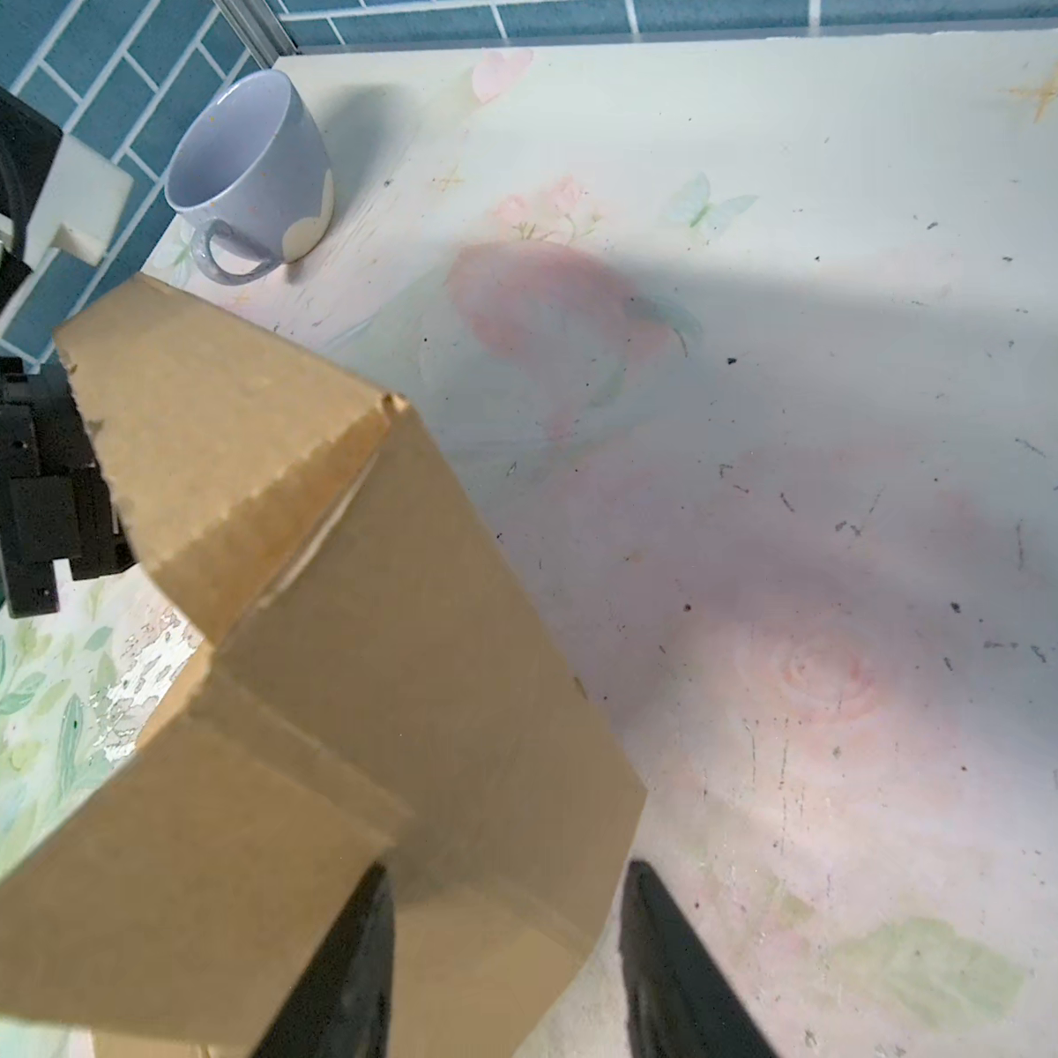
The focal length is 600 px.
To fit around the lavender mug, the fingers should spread 11.5 cm.
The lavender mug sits 39.9 cm from the camera.
